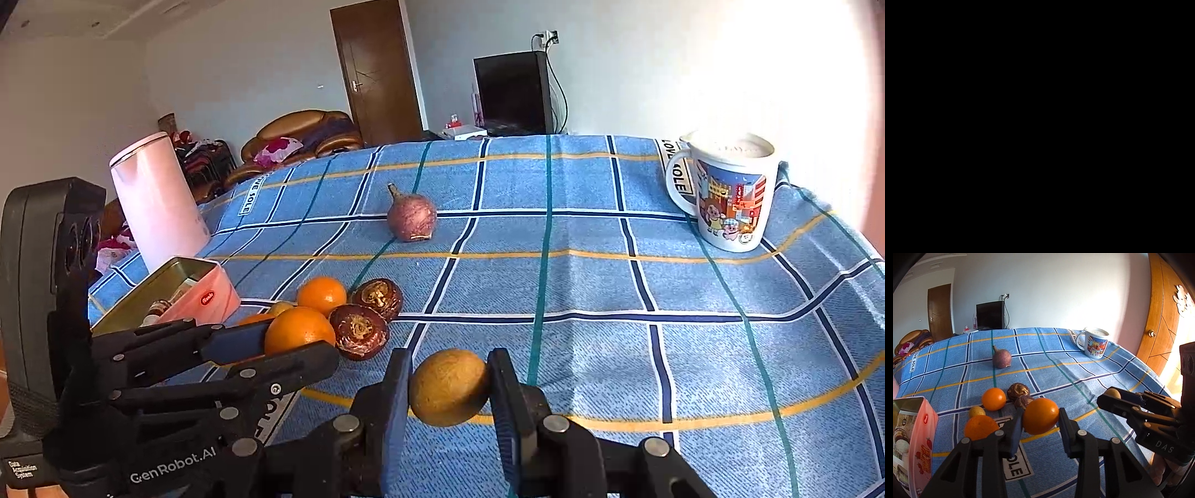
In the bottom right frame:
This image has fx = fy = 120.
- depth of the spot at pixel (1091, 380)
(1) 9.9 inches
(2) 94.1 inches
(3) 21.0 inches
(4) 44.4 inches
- (1) 9.9 inches
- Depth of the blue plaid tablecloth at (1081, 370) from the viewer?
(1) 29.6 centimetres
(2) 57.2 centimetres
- (1) 29.6 centimetres
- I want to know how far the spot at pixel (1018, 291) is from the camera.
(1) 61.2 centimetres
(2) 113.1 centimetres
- (2) 113.1 centimetres
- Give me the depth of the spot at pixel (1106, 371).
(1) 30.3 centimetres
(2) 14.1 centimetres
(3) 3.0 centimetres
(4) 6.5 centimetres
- (1) 30.3 centimetres
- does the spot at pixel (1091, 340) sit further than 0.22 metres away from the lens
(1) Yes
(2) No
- (1) Yes
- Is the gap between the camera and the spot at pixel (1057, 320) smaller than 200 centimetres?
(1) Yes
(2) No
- (1) Yes
